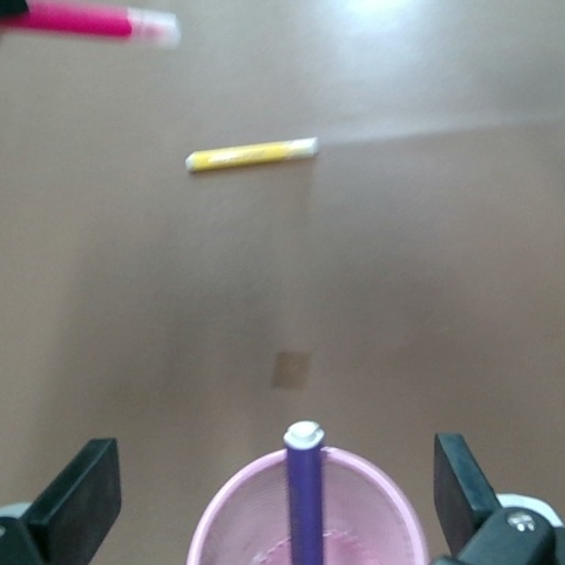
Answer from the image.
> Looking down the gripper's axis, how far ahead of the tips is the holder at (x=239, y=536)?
~2.2 inches
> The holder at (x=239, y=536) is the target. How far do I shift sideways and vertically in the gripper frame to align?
left by 0.8 inches / down by 2.6 inches
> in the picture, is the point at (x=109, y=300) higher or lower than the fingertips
higher
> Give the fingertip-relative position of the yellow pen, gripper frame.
left by 2.0 inches / up by 4.7 inches / forward by 16.0 inches
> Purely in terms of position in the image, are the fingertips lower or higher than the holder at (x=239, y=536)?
higher
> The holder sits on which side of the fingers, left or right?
left
